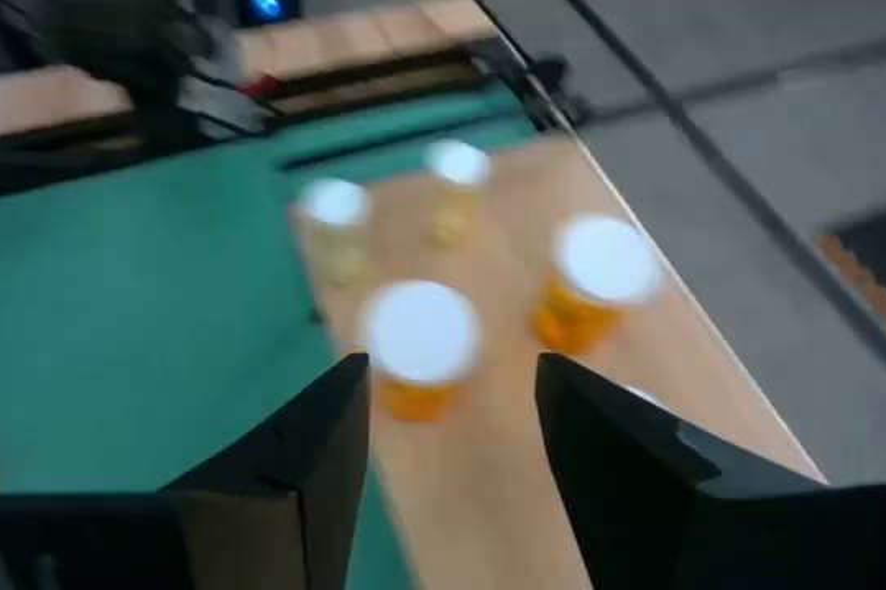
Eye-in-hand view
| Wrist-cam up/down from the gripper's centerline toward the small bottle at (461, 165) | Up. |
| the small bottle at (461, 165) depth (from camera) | 26 cm. |
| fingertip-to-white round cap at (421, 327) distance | 10 cm. |
